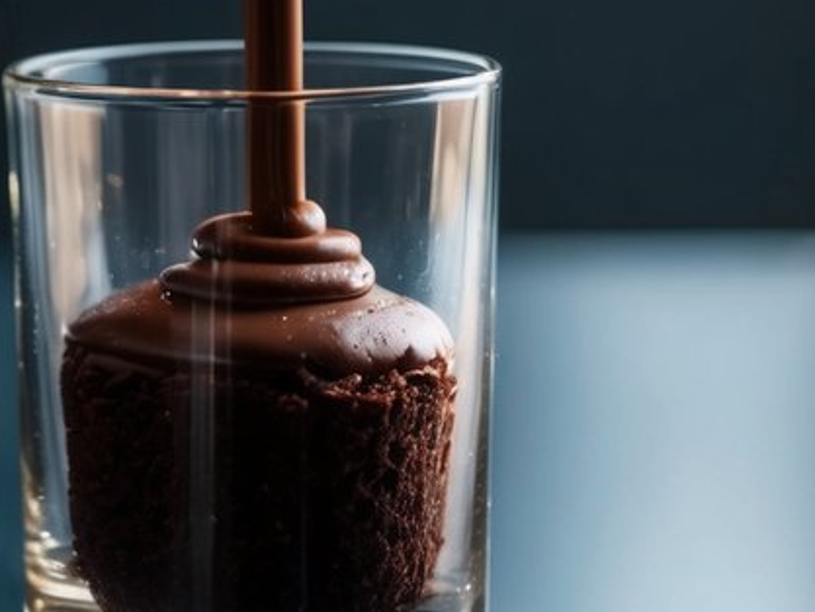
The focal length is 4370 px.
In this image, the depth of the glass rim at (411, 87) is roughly 42.5 cm.
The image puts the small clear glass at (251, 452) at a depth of 41.3 cm.
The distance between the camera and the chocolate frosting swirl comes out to 41.6 cm.
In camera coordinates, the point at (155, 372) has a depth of 41.6 cm.
